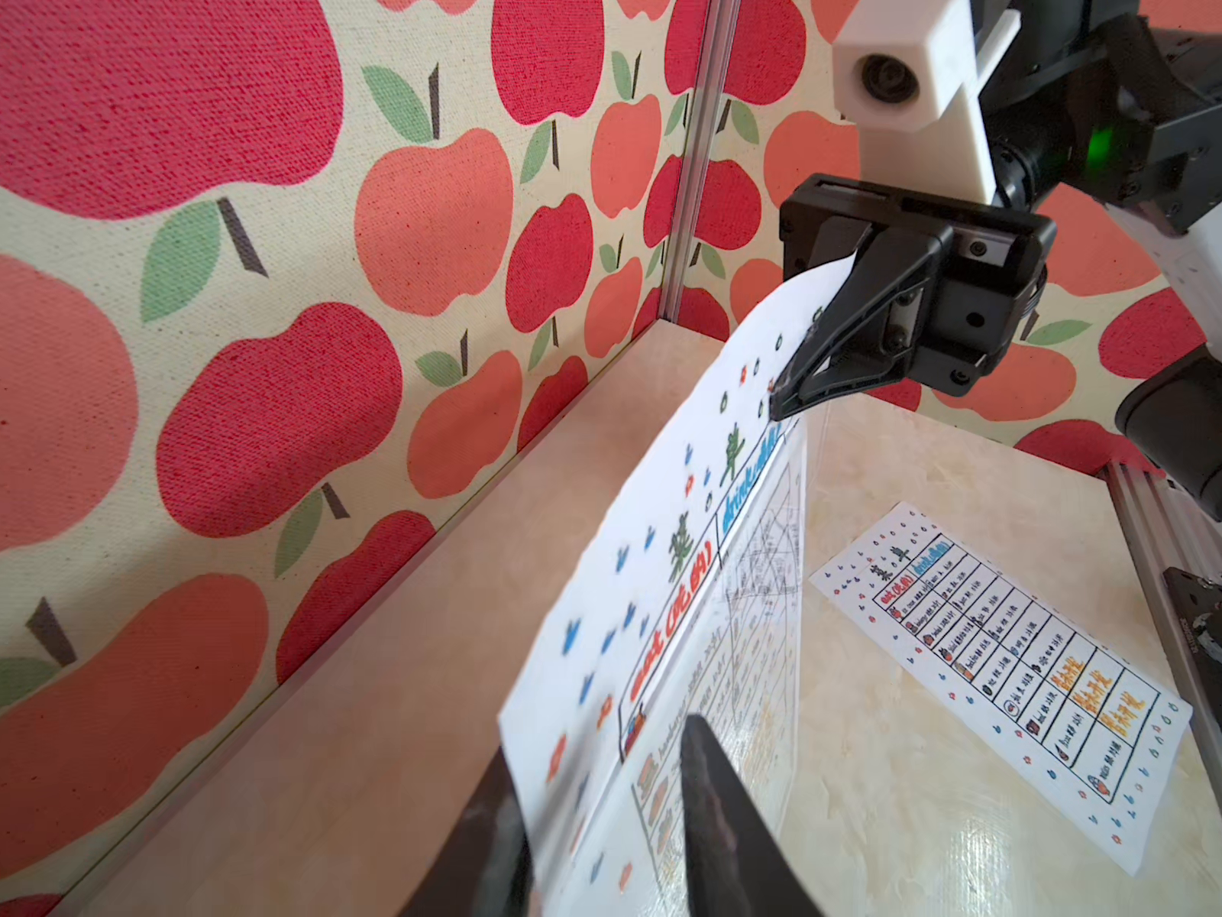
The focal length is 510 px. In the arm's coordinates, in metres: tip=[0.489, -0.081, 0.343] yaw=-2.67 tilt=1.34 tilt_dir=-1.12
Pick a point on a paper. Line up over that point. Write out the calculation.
Paper: pixel (680, 517)
Where the gripper would land: (611, 739)
Error right in the picture: about 0.014 m
Error up in the picture: about 0.036 m
Picture right, in the arm's axes = (cos(yaw), sin(yaw)) = (cos(-2.67), sin(-2.67)) = (-0.891, -0.454)
Picture up, in the arm's axes = (-sin(yaw), cos(yaw)) = (0.454, -0.891)
Move = error right * picture right + error up * picture up = 0.014 * (-0.891, -0.454) + 0.036 * (0.454, -0.891) = (0.004, -0.038) m
New position = tip + move = (0.489, -0.081) + (0.004, -0.038) = (0.493, -0.119) m
Distance to move = sqrt(0.004^2 + (-0.038)^2) = 0.038 m
Lined up already (within 0.02 m)? 0.038 >= 0.02, so no
